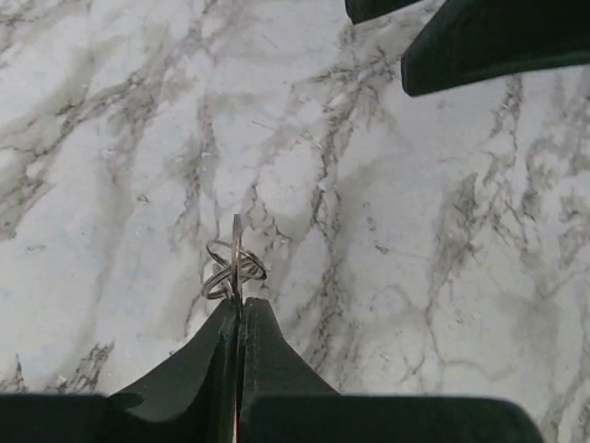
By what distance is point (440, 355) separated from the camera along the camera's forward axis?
0.343 m

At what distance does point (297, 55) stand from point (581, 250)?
0.282m

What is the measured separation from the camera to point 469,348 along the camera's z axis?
13.75 inches

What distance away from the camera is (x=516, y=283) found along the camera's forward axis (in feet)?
1.236

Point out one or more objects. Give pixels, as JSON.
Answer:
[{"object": "wire ring", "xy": [234, 271]}]

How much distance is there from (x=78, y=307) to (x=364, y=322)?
193 millimetres

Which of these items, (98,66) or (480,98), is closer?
(98,66)

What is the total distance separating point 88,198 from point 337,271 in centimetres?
18.4

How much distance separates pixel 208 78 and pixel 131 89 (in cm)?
6.1

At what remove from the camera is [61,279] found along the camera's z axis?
1.015 ft

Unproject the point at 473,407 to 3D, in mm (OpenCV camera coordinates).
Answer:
(12, 13, 34)

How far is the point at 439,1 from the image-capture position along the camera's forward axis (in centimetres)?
47.4

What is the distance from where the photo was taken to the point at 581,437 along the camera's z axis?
34.1 centimetres

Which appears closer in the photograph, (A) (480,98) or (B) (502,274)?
(B) (502,274)

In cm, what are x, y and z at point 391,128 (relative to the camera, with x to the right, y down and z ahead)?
(7.9, -7.6, 40.8)

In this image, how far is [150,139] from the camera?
360 mm

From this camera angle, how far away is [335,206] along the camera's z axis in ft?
1.216
